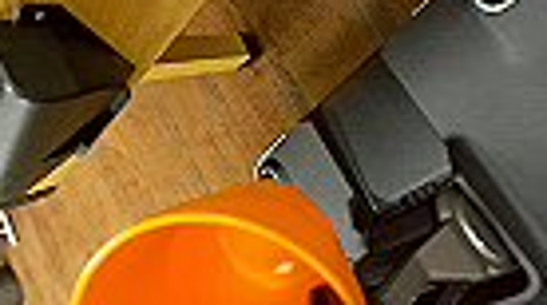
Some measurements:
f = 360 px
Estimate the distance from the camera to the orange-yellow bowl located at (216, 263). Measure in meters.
0.173 m
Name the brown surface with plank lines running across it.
Wooden floor
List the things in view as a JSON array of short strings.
["orange bowl or cup", "wood-plank surface", "dark grey mechanical parts", "black object at the left", "yellowish wooden piece"]
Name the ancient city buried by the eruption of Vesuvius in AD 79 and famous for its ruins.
Pompeii
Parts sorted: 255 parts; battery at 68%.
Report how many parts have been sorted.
255 parts
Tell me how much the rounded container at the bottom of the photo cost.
Can't tell from the photo
